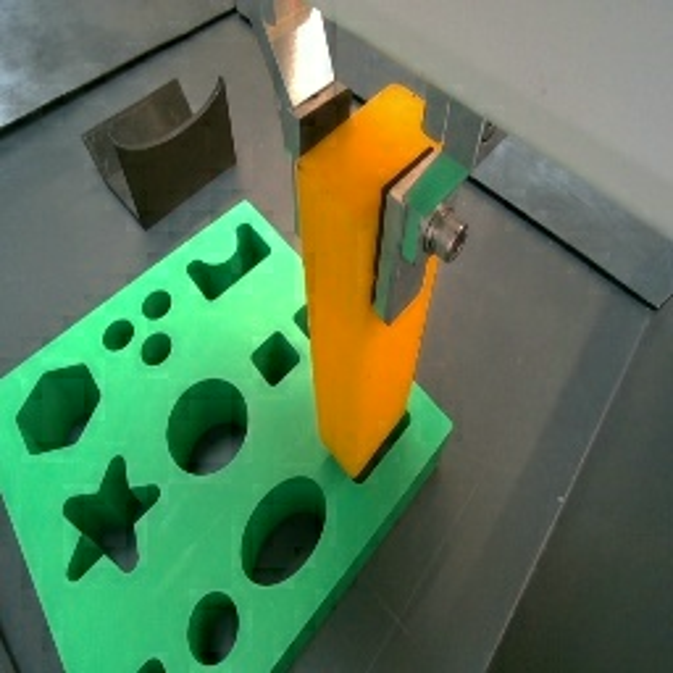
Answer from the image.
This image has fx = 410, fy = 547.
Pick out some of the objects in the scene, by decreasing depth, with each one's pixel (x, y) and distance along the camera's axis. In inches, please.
- dark gray curved block: [156, 153]; 15.3 in
- green shape sorting board: [174, 498]; 9.7 in

